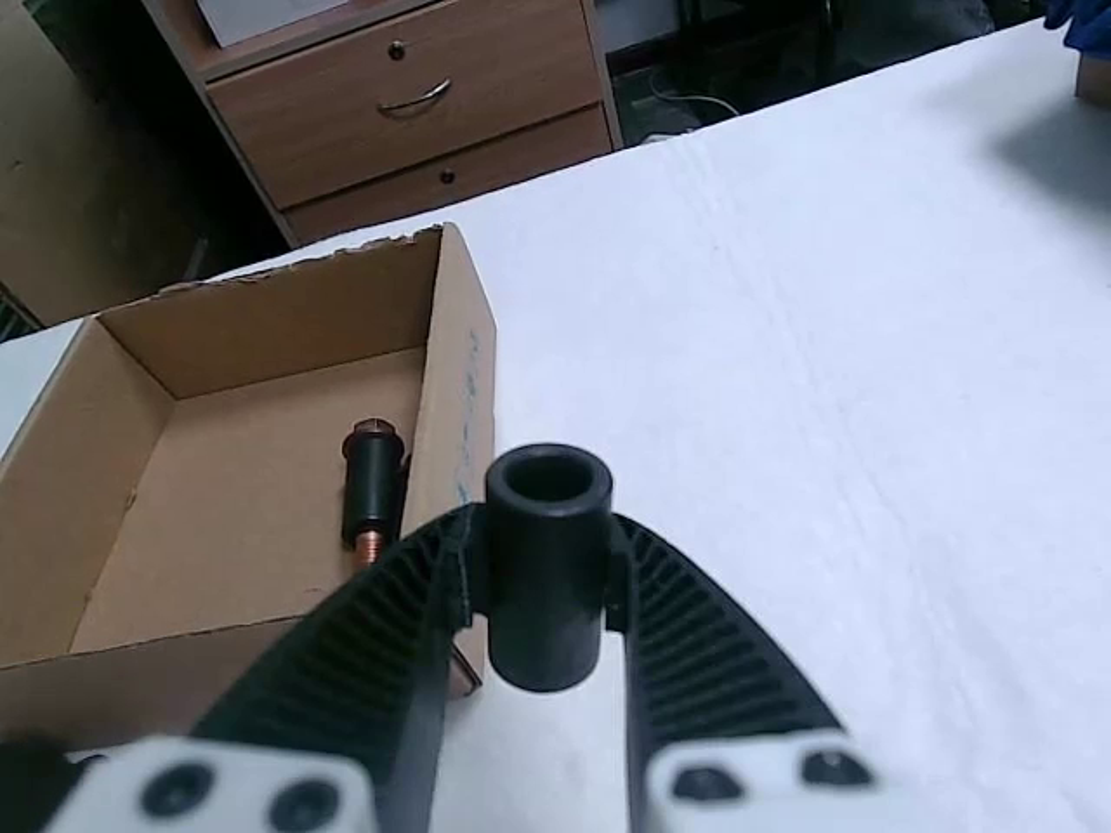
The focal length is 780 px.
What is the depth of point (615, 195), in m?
0.33
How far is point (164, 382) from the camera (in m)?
0.31
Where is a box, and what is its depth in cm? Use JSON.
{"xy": [262, 471], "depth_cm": 28.3}
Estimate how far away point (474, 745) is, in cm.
20.1
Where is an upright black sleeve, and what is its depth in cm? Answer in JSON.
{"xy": [551, 556], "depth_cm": 11.6}
